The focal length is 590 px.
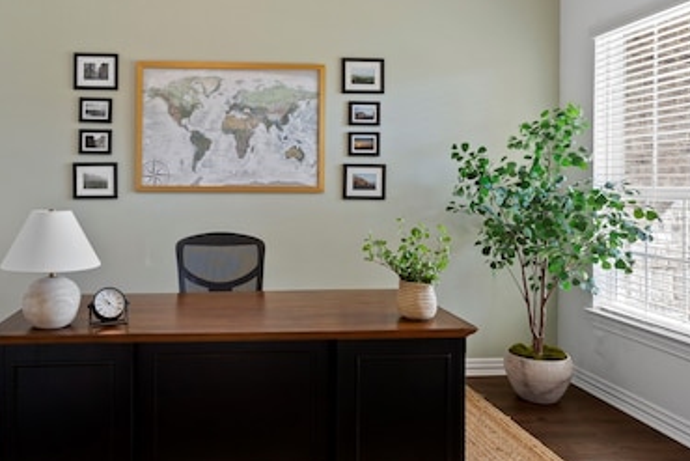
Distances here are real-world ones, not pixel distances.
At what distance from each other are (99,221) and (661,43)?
10.9ft

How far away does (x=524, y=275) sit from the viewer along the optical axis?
3.95 metres

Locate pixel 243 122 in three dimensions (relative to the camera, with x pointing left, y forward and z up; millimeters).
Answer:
(655, 3636, 691)

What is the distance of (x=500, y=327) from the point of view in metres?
4.17

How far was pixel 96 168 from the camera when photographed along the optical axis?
11.4 feet

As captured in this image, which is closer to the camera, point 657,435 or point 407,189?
point 657,435

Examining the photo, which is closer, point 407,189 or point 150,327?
point 150,327

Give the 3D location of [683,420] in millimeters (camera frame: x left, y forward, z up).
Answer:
(-1618, 3249, -919)

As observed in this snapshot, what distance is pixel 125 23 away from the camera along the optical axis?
3459 millimetres

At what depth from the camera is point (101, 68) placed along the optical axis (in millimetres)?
3426

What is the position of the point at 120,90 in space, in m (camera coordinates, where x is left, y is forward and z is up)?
(1.41, 3.47, 0.88)

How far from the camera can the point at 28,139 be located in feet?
11.1

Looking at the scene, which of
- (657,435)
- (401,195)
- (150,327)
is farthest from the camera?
(401,195)

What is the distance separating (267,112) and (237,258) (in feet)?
3.91

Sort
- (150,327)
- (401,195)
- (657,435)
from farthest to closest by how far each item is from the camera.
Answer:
(401,195), (657,435), (150,327)

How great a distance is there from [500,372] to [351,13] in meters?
2.57

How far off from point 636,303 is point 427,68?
1.85 m

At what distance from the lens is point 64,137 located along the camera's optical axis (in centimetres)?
342

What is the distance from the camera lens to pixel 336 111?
3792mm

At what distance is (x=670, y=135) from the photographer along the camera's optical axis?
3.34m

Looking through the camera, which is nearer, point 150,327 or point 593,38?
point 150,327

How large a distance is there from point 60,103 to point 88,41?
43 cm

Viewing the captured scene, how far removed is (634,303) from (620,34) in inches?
61.0
